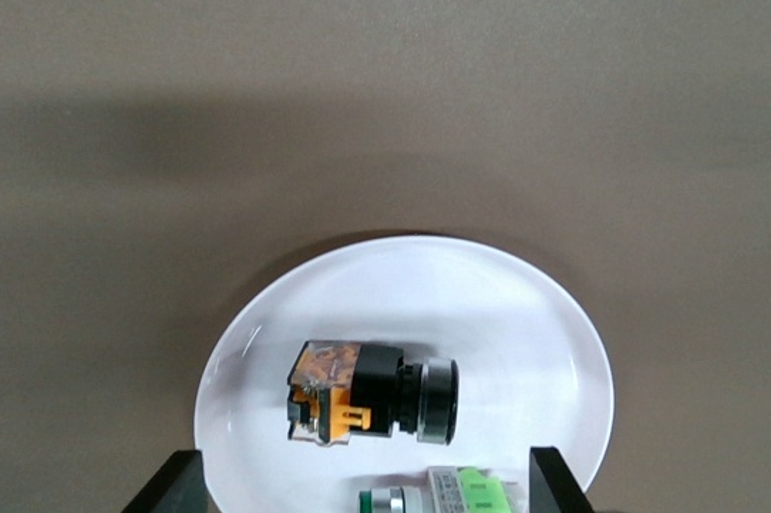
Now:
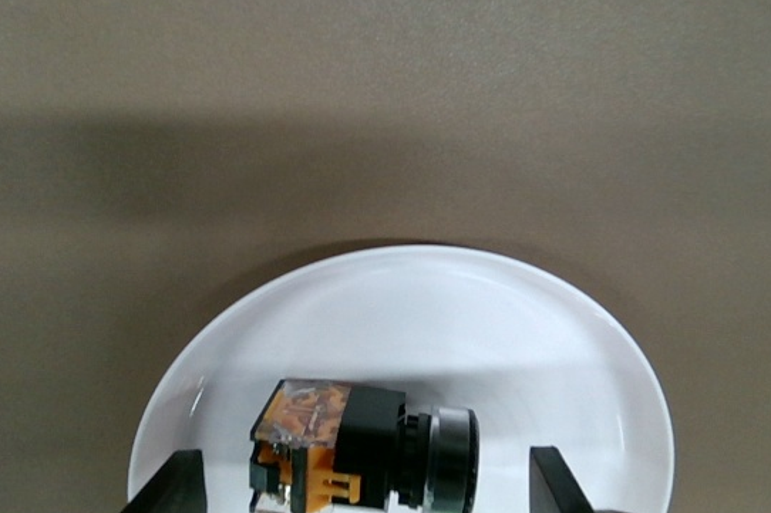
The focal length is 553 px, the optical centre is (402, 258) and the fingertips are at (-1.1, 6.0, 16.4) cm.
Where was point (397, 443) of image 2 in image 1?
[397, 385]
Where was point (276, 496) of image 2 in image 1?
[307, 426]
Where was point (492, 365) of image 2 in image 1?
[470, 323]
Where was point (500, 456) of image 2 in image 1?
[477, 391]
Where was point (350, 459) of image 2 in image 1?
[362, 397]
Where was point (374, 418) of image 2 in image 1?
[380, 367]
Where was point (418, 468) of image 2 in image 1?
[413, 402]
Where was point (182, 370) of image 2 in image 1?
[234, 333]
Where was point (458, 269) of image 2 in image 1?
[443, 252]
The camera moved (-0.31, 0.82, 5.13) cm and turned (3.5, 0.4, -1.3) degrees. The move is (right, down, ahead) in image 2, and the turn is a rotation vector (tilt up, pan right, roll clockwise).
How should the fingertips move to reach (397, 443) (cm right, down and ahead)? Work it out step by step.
Match in image 1: (397, 385)
Lens distortion: small, but the shift is too small to rely on once the turn is undone
Estimated depth ≈ 16.0 cm
Right of the camera = (x − centre x) × depth ÷ focal length = (397 − 402) × 16.0 ÷ 553 = -0.1 cm
Down from the camera = (y − centre y) × depth ÷ focal length = (443 − 258) × 16.0 ÷ 553 = 5.4 cm
From the fingertips = (right, down, depth) − fingertips = (-0.1, 5.4, 16.0) − (-1.1, 6.0, 16.4) = (1.0, -0.6, -0.4) cm
Would closing now pinch that exact spot? yes
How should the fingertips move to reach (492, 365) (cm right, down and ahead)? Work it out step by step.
Match in image 1: (470, 323)
Lens distortion: small
Without the rotation = (470, 323) rotated by (-3.5, -0.4, 1.3) degrees = (465, 359)
Parallax in x = 465 − 492 = -27 px
Pixels from centre = 465 − 402 = 63 px
Depth = (focal length × move right − pixels from centre × move ahead) ÷ parallax = (553 × (-0.31) − 63 × 5.13) ÷ (-27) = (-171.43 − 323.19) ÷ (-27) = -494.62 ÷ (-27) = 18.3 cm
Right of the camera = (x − centre x) × depth ÷ focal length = (492 − 402) × 18.3 ÷ 553 = 3.0 cm
Down from the camera = (y − centre y) × depth ÷ focal length = (365 − 258) × 18.3 ÷ 553 = 3.5 cm
From the fingertips = (right, down, depth) − fingertips = (3.0, 3.5, 18.3) − (-1.1, 6.0, 16.4) = (4.1, -2.5, 1.9) cm
Would closing now pinch that exact spot? no
